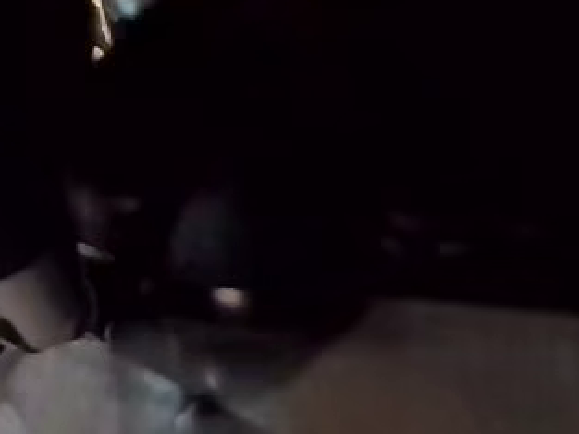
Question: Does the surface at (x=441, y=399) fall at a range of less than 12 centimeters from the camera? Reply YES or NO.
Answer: YES.

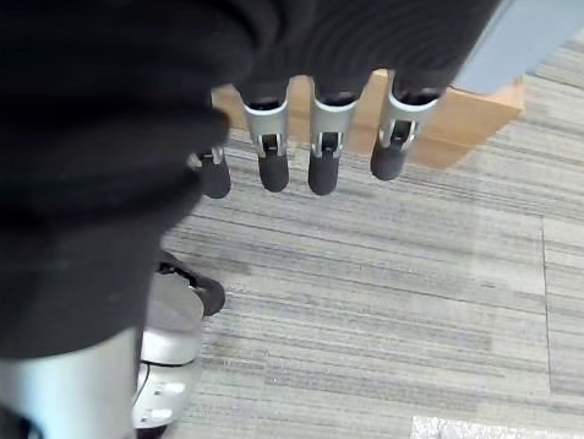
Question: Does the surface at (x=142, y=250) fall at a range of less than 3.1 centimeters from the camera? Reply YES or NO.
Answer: NO.

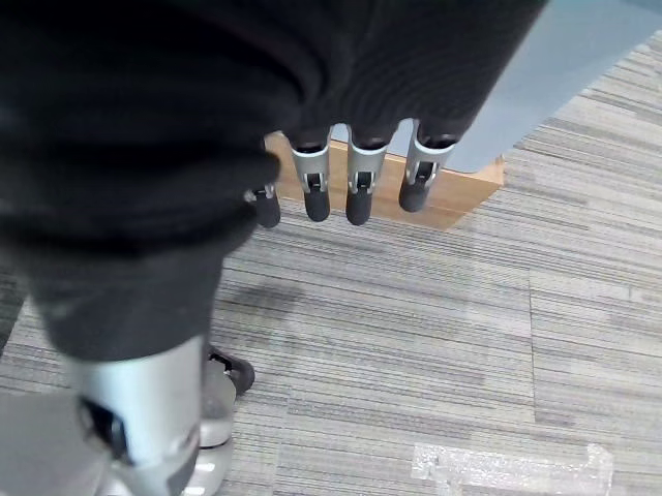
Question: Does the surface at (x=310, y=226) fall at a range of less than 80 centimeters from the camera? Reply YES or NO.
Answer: YES.

